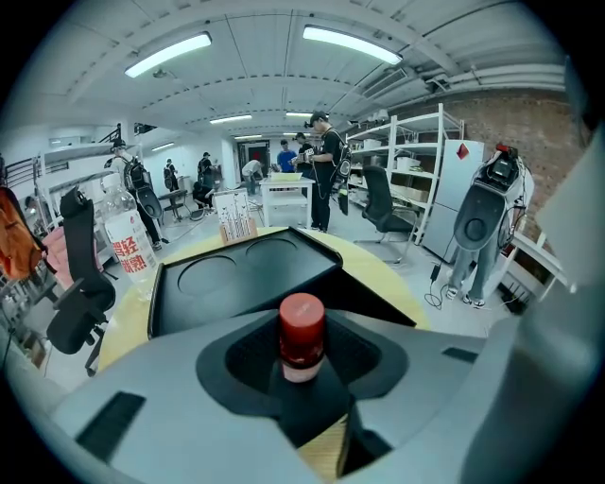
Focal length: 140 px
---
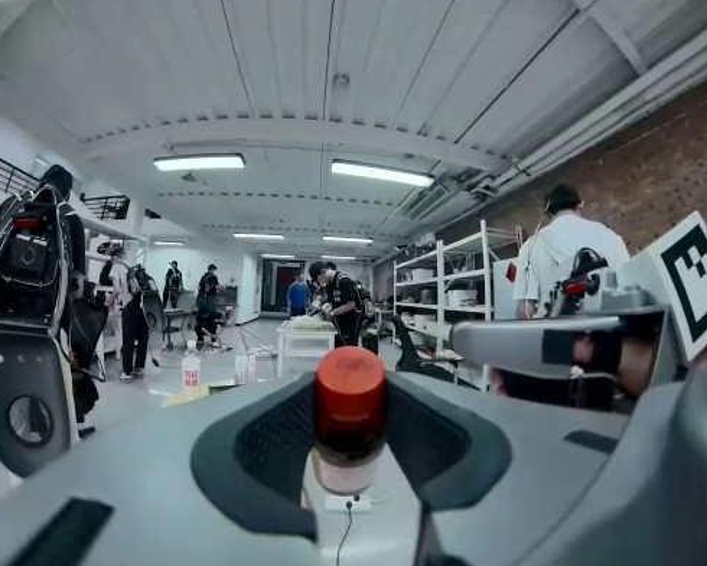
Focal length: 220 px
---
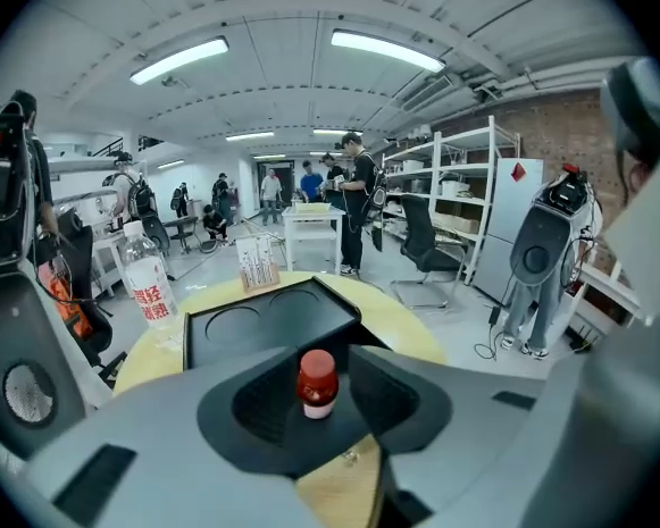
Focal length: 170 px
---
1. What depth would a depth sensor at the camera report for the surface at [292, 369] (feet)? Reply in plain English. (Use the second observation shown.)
Its depth is about 10.0 feet.
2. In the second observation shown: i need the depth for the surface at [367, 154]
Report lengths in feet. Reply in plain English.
8.1 feet, roughly.
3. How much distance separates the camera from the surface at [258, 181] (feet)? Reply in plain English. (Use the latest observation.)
Somewhere near 17.1 feet.
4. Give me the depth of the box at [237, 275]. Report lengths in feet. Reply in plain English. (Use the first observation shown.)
The depth is 0.6 feet.
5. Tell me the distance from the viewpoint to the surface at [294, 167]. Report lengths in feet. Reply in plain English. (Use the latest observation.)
17.0 feet.
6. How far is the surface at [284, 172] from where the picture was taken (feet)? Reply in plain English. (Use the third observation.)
17.0 feet or so.
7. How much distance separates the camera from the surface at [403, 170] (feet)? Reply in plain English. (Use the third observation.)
Somewhere near 10.1 feet.
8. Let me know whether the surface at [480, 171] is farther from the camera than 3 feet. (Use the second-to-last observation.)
yes
